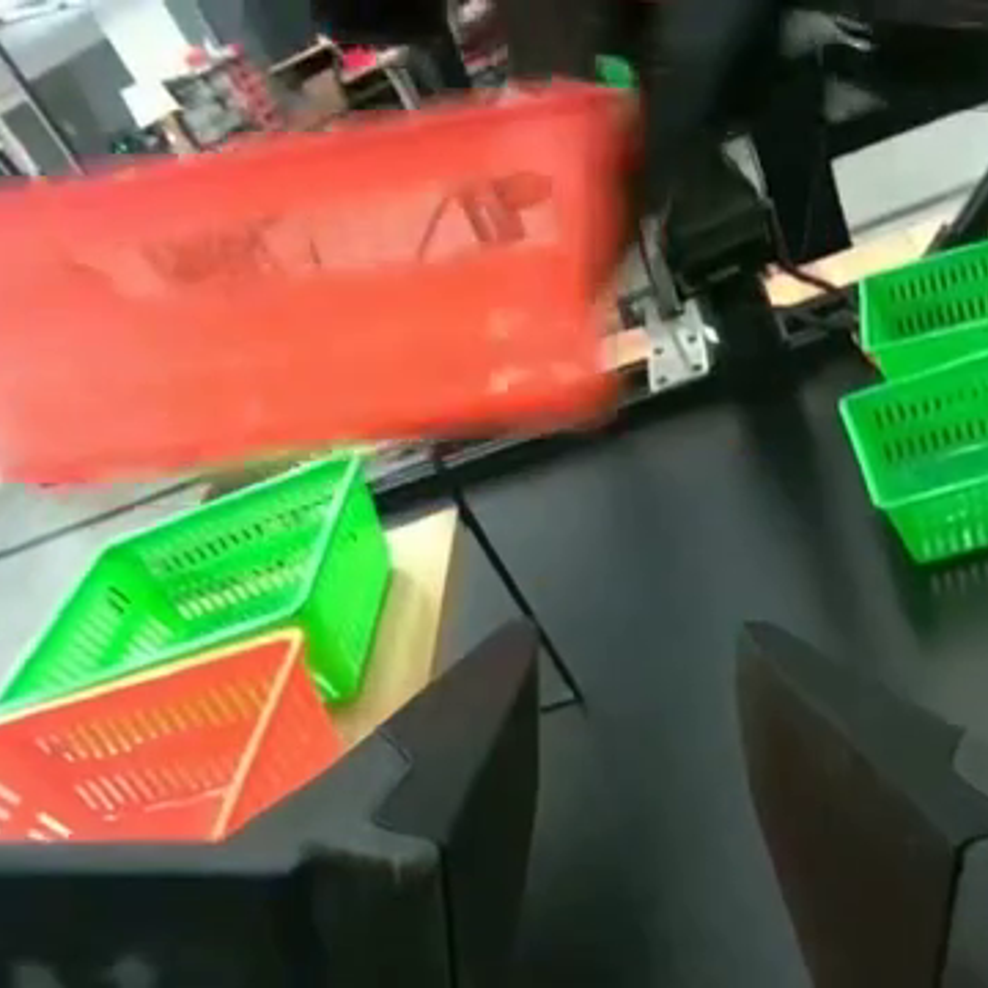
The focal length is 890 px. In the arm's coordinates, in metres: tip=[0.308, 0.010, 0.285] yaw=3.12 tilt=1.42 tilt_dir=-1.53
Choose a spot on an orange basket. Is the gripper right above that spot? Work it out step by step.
Orange basket: pixel (297, 289)
Spot straight below the gripper: below the image
Gap right in the image: about -0.046 m
Gap up in the image: about 0.077 m
Image right, in the arm's axes = (cos(yaw), sin(yaw)) = (cos(3.12), sin(3.12)) = (-1.000, 0.022)
Image up, in the arm's axes = (-sin(yaw), cos(yaw)) = (-0.022, -1.000)
Move = gap right * image right + gap up * image up = -0.046 * (-1.000, 0.022) + 0.077 * (-0.022, -1.000) = (0.044, -0.078) m
Goal = tip + move = (0.308, 0.010) + (0.044, -0.078) = (0.352, -0.068) m
Length of the move = sqrt(0.044^2 + (-0.078)^2) = 0.090 m
Lined up (within 0.02 m)? 0.090 >= 0.02, so no
